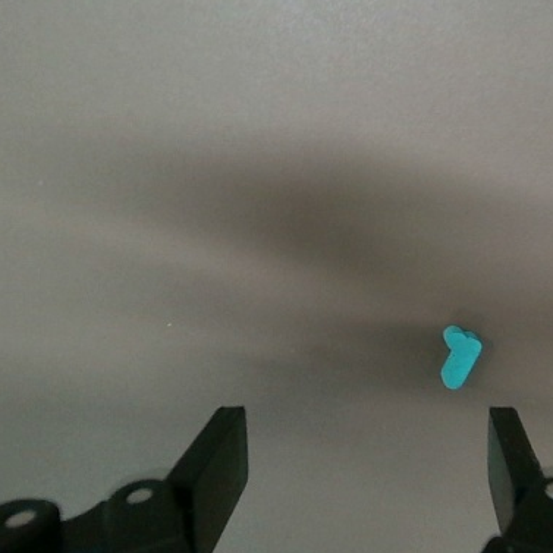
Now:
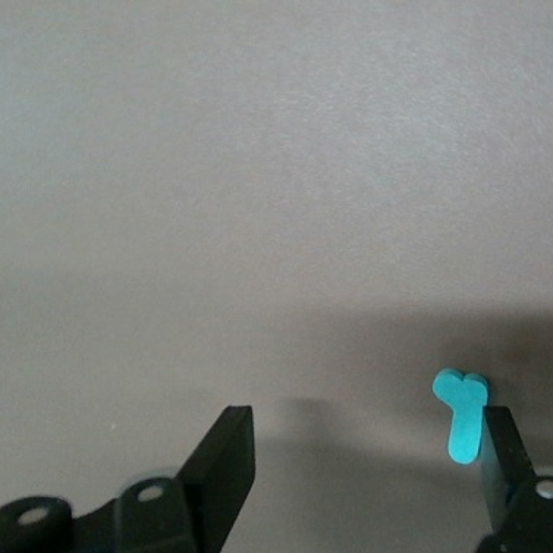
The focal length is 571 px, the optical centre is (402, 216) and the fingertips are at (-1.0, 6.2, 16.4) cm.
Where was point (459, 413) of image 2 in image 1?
[456, 356]
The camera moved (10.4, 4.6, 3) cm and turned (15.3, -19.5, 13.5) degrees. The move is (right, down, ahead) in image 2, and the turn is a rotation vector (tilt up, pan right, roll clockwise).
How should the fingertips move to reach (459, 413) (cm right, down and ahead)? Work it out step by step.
In image 1: (456, 356)
Lens distortion: small
Corrected for the turn = (456, 356) rotated by (-15.3, 19.5, -13.5) degrees = (747, 514)
Parallax in x = 747 - 459 = 288 px
Pixels from centre = 747 - 402 = 345 px
Depth = (focal length * move right - pixels from centre * move ahead) / parallax = (571 * 10.4 - 345 * 3) / 288 = (5938.4 - 1035) / 288 = 4903.4 / 288 = 17.0 cm
Right of the camera = (x - centre x) * depth / focal length = (459 - 402) * 17.0 / 571 = 1.7 cm
Down from the camera = (y - centre y) * depth / focal length = (413 - 216) * 17.0 / 571 = 5.9 cm
Offset = (right, down, depth) - fingertips = (1.7, 5.9, 17.0) - (-1.0, 6.2, 16.4) = (2.7, -0.3, 0.6) cm
If I closed now, would that point be between the fingertips? maybe
